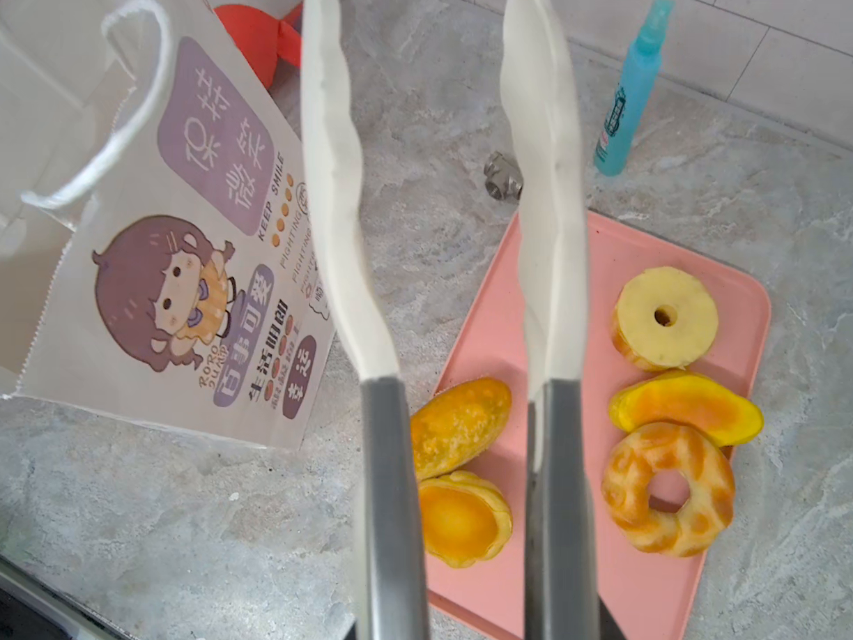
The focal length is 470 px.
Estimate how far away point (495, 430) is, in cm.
40.2
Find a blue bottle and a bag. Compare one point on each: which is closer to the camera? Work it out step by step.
Blue bottle: pixel (642, 63), depth ≈ 38.7 cm
Bag: pixel (132, 298), depth ≈ 22.1 cm
Compare the depths: 22.1 < 38.7
Closer: bag
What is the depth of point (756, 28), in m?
0.482
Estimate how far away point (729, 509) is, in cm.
38.2
